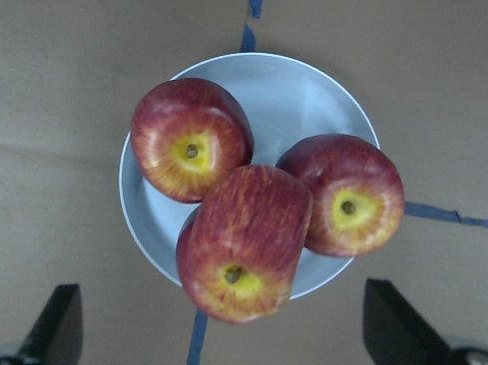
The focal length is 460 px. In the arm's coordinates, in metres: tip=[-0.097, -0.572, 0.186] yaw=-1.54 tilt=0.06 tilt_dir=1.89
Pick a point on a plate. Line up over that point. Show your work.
Plate: at (303, 96)
Spot straight below the gripper: (218, 222)
Error right in the picture ~ 0.061 m
Error up in the picture ~ 0.059 m
Picture right, in the arm's axes = (cos(yaw), sin(yaw)) = (cos(-1.54), sin(-1.54)) = (0.031, -1.000)
Picture up, in the arm's axes = (-sin(yaw), cos(yaw)) = (1.000, 0.031)
Move = error right * picture right + error up * picture up = 0.061 * (0.031, -1.000) + 0.059 * (1.000, 0.031) = (0.061, -0.059) m
Target = tip + move = (-0.097, -0.572) + (0.061, -0.059) = (-0.036, -0.631) m
Distance to move = sqrt(0.061**2 + (-0.059)**2) = 0.085 m
Lined up already (within 0.02 m)? 0.085 >= 0.02, so no
